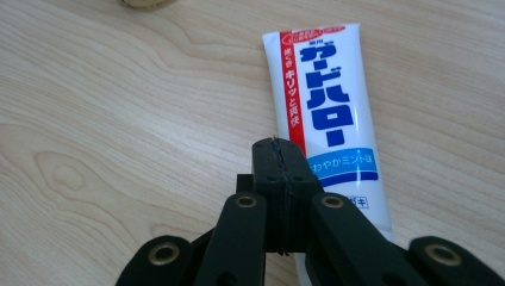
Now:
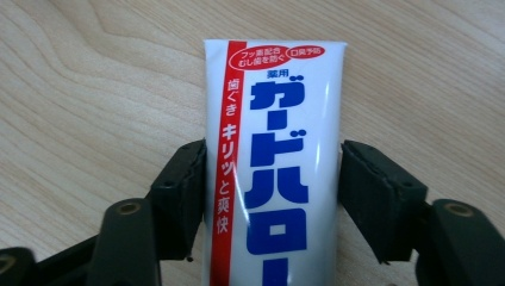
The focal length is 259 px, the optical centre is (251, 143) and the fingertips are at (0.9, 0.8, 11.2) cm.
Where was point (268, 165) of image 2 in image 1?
[319, 87]
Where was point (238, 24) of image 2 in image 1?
[282, 27]
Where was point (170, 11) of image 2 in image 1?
[234, 25]
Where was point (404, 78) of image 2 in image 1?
[406, 43]
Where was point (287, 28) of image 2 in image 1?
[316, 24]
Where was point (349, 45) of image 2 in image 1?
[362, 29]
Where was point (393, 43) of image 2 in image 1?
[394, 23]
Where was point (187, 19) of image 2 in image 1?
[246, 29]
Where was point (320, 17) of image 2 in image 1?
[339, 15]
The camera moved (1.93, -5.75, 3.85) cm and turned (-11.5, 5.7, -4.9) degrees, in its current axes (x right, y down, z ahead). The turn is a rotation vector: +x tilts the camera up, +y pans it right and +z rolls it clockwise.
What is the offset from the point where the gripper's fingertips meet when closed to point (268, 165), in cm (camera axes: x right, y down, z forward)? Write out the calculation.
Match in image 1: (319, 87)
Lens distortion: small
Without the rotation = (319, 87) rotated by (11.5, -5.7, 4.9) degrees = (302, 37)
Disparity in y = 37 − 165 = -128 px
Pixels from centre = 37 − 143 = -106 px
Depth = (focal length × move down − pixels from centre × move ahead) / disparity = (259 × (-5.75) − (-106) × 3.85) / (-128) = (-1489.25 − (-408.1)) / (-128) = -1081.15 / (-128) = 8.4 cm
Right of the camera = (x − centre x) × depth / focal length = (268 − 251) × 8.4 / 259 = 0.6 cm
Down from the camera = (y − centre y) × depth / focal length = (165 − 143) × 8.4 / 259 = 0.7 cm
From the fingertips = (right, down, depth) − fingertips = (0.6, 0.7, 8.4) − (0.9, 0.8, 11.2) = (-0.3, -0.1, -2.8) cm
Is that point where the fingertips would close? maybe
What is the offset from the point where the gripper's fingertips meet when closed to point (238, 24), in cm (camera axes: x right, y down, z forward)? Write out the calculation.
Match in image 1: (282, 27)
Lens distortion: small
Without the rotation = (282, 27) rotated by (11.5, -5.7, 4.9) degrees = (271, -39)
Disparity in y = -39 − 24 = -63 px
Pixels from centre = -39 − 143 = -182 px
Depth = (focal length × move down − pixels from centre × move ahead) / disparity = (259 × (-5.75) − (-182) × 3.85) / (-63) = (-1489.25 − (-700.7)) / (-63) = -788.55 / (-63) = 12.5 cm
Right of the camera = (x − centre x) × depth / focal length = (238 − 251) × 12.5 / 259 = -0.6 cm
Down from the camera = (y − centre y) × depth / focal length = (24 − 143) × 12.5 / 259 = -5.7 cm
From the fingertips = (right, down, depth) − fingertips = (-0.6, -5.7, 12.5) − (0.9, 0.8, 11.2) = (-1.5, -6.5, 1.3) cm
Is that point where the fingertips would close? no
